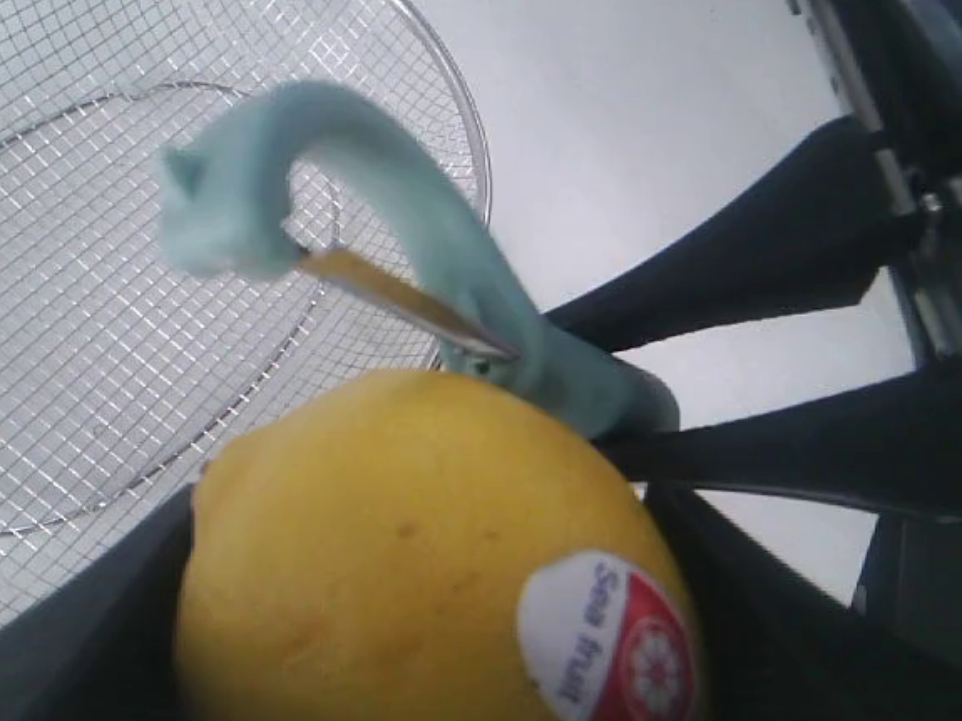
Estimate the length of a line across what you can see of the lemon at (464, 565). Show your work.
Real size ~ 5.4 cm
Opposite edges: (188, 565), (676, 565)
Apparent size = 676 - 188 = 488 px
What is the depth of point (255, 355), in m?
0.322
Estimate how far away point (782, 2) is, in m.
0.630
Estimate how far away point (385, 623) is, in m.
0.076
